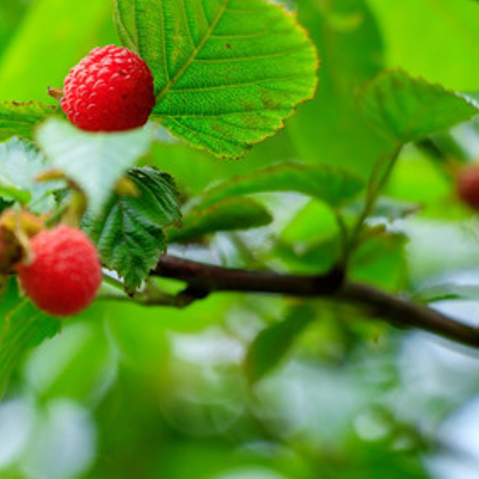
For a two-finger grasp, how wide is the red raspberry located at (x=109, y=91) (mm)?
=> Somewhere near 13 mm.
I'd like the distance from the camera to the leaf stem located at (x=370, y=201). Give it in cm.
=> 28 cm or so.
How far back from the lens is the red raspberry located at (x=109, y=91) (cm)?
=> The red raspberry located at (x=109, y=91) sits about 22 cm away.
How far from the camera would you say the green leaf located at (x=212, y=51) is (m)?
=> Somewhere near 0.23 m.
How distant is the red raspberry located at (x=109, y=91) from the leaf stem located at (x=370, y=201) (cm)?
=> It's about 8 cm.
